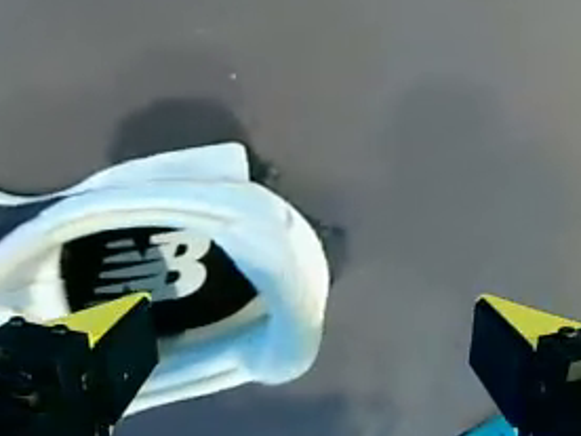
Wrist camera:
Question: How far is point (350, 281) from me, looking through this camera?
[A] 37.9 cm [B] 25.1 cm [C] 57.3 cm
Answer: B

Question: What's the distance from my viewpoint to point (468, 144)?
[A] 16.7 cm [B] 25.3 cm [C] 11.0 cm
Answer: B

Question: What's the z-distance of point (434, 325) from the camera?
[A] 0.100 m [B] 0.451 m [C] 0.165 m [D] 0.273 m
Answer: D

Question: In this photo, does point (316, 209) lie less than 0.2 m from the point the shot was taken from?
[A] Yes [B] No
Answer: B

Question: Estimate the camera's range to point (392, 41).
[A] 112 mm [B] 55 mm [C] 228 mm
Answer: C

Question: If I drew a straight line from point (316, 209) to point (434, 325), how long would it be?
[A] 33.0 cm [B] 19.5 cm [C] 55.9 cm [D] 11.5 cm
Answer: D

